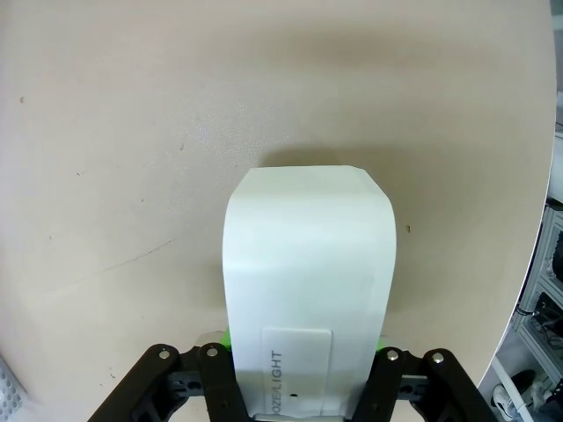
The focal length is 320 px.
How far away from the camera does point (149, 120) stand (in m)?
0.13

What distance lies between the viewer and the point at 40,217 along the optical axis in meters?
0.15

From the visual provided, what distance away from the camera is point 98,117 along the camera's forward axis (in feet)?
0.42

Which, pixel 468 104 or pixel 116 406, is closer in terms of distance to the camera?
pixel 116 406

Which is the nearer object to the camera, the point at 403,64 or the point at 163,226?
the point at 403,64

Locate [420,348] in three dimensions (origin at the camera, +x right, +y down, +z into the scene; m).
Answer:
(0.088, 0.083, 0.177)

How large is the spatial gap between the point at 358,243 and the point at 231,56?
0.10 meters

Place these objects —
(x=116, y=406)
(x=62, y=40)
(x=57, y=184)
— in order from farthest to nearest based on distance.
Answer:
(x=57, y=184) → (x=62, y=40) → (x=116, y=406)

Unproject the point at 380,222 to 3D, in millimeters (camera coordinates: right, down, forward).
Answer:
(24, 1, 76)

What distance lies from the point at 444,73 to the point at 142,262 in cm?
17.4

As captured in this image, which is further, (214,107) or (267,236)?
(214,107)

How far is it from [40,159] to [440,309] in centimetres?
24.1

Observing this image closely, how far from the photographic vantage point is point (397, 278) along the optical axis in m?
0.16

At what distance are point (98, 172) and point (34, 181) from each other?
0.157ft

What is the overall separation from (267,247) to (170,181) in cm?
8.3

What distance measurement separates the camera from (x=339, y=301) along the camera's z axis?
0.259 feet

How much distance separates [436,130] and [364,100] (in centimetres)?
3.7

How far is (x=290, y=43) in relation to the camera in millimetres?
118

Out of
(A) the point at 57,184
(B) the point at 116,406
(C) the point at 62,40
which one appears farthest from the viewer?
(A) the point at 57,184

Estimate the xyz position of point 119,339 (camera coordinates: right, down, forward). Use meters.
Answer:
(-0.106, 0.080, 0.178)

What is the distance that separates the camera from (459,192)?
140mm

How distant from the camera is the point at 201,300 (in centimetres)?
16.3

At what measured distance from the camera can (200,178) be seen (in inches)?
5.49
